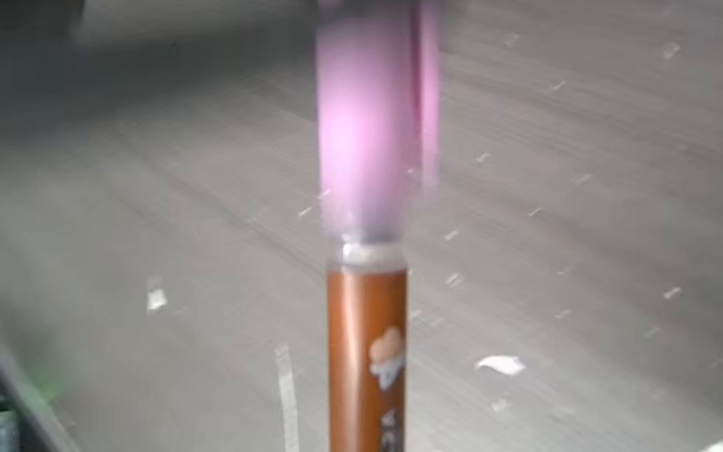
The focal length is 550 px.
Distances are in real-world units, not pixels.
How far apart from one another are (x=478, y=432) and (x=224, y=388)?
138 mm

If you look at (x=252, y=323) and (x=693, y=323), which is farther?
(x=252, y=323)

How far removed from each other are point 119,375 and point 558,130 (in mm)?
277

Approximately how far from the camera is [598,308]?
20.0cm

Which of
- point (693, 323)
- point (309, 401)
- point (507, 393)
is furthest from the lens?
point (309, 401)

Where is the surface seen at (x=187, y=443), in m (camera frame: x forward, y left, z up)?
(0.293, 0.093, -0.108)

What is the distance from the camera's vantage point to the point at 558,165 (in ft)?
0.705

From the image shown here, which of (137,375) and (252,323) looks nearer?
(252,323)

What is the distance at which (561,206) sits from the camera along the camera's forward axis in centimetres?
21.2

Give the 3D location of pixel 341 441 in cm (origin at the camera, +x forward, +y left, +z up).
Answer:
(7.5, 0.3, -2.8)

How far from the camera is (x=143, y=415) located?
0.313 m

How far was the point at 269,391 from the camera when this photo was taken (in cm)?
27.1

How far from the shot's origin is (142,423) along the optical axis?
0.313 m

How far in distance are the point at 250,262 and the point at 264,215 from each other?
0.024 m

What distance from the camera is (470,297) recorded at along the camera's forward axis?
8.86 inches

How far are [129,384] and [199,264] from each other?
0.081 metres

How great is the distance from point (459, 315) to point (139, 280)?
20.5cm

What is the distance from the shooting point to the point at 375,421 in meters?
0.073

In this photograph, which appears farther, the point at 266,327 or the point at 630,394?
the point at 266,327

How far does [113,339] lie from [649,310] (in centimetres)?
29.4

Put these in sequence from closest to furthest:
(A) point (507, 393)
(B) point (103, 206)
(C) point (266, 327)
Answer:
1. (A) point (507, 393)
2. (C) point (266, 327)
3. (B) point (103, 206)

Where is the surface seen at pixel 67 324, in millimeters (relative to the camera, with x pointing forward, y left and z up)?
(363, 193, -61)

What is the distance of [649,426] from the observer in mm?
186
